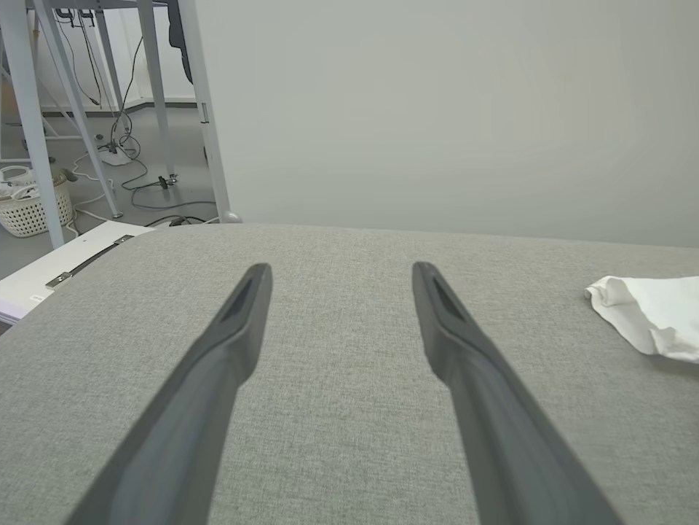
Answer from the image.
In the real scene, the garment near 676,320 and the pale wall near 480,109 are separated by 0.387 m, point to point.
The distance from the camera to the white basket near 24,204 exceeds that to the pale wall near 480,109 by 0.484 m.
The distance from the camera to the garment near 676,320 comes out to 0.267 m.
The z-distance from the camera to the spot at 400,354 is 0.253 m.
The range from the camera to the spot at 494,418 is 0.064 m.
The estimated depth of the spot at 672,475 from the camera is 0.190 m.
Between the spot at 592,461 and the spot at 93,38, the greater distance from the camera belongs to the spot at 93,38.
